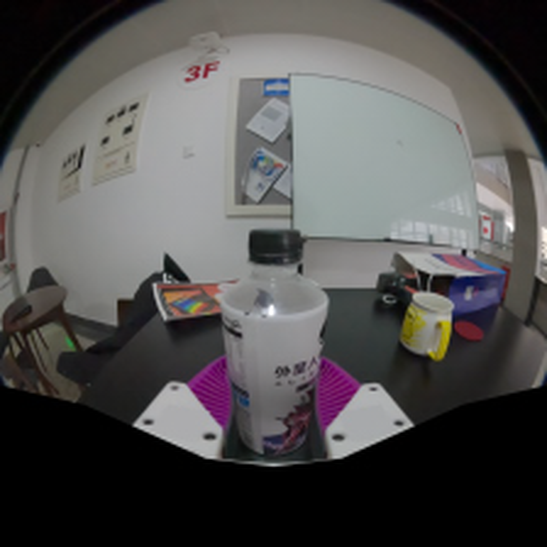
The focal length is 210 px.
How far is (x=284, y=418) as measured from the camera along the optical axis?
0.111 meters

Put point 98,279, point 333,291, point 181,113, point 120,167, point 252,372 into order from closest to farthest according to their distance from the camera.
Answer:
1. point 252,372
2. point 333,291
3. point 181,113
4. point 120,167
5. point 98,279

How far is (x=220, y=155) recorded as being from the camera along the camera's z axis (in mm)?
1157

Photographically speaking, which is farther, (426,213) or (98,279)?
(98,279)

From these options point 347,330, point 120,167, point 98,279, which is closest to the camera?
point 347,330

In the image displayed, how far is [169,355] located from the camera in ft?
0.913

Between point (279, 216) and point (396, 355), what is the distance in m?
1.097

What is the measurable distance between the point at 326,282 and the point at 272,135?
981mm

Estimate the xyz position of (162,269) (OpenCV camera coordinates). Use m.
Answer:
(-0.779, -0.021, 1.350)

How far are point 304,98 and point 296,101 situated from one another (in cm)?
4.2

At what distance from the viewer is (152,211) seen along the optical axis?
1.245 metres

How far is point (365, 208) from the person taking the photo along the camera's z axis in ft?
2.697

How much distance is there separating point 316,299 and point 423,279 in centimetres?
52.4

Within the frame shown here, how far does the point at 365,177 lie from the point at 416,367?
81.2cm

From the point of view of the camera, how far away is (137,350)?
27.6cm

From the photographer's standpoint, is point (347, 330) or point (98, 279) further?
point (98, 279)

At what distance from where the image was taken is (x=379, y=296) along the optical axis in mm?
523

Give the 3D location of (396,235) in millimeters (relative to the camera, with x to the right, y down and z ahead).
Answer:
(550, -166, 834)

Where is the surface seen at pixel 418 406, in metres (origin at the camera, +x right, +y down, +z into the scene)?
(0.172, 0.159, 0.166)

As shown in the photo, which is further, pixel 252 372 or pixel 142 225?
pixel 142 225

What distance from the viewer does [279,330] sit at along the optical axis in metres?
0.093

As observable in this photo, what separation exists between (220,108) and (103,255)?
142.7cm

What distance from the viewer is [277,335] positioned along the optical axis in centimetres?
9.4
